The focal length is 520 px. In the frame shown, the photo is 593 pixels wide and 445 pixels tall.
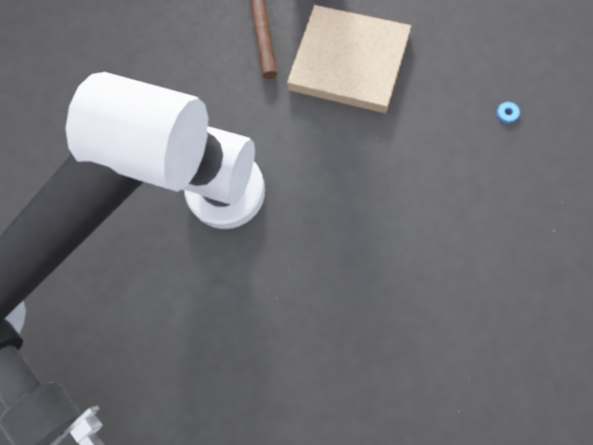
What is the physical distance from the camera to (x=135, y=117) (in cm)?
46.9

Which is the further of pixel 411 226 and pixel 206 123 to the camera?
pixel 411 226

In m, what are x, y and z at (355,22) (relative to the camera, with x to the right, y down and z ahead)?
(0.098, -0.334, 0.873)

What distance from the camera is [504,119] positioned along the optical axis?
82.3 cm

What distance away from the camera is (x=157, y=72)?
908 millimetres

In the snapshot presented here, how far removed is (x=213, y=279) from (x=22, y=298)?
10.33 inches

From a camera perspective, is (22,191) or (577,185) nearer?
(577,185)

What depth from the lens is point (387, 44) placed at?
85.7cm

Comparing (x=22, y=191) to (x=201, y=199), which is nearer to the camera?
(x=201, y=199)

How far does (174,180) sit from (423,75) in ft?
1.74

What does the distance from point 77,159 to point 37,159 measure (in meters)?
0.44

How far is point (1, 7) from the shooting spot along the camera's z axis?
97.5cm

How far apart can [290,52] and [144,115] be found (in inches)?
19.17

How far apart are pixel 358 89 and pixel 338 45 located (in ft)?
0.29

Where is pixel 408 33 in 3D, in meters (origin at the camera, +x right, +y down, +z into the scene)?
(0.184, -0.311, 0.860)

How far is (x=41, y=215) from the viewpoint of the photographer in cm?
54.6

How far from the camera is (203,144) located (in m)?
0.55

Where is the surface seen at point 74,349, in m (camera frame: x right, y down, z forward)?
(-0.335, 0.192, 0.789)

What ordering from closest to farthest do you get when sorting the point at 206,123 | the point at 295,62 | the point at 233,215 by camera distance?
the point at 206,123, the point at 233,215, the point at 295,62

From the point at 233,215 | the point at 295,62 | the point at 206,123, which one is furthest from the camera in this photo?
the point at 295,62

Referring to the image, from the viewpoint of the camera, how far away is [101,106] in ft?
1.56

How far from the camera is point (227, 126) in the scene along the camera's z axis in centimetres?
86.9

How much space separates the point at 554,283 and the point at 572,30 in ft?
1.40
